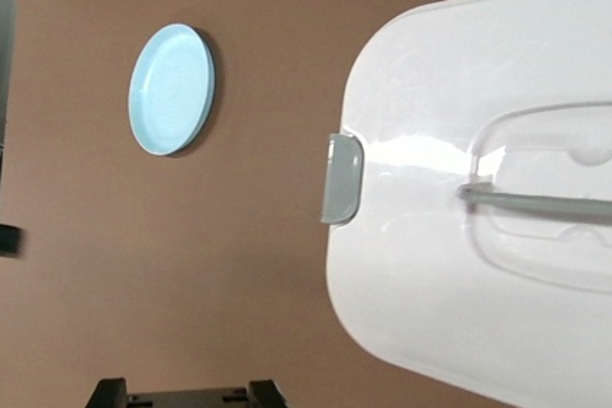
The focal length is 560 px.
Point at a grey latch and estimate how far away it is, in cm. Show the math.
Pixel: (344, 163)
Edge pixels: (339, 223), (348, 135)
Apparent size = sqrt((348 - 339)^2 + (223 - 135)^2) = 88 px
True size ≈ 6.2 cm
Depth = focal length * true size / apparent size = 560 * 6.2 / 88 = 39.5 cm
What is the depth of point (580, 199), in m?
0.291
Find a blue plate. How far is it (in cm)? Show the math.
Pixel: (173, 73)
Edge pixels: (171, 25), (171, 151)
Apparent size = 151 - 25 = 126 px
True size ≈ 18.1 cm
Depth = focal length * true size / apparent size = 560 * 18.1 / 126 = 80.4 cm
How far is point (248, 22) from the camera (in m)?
0.706
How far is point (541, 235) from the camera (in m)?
0.308
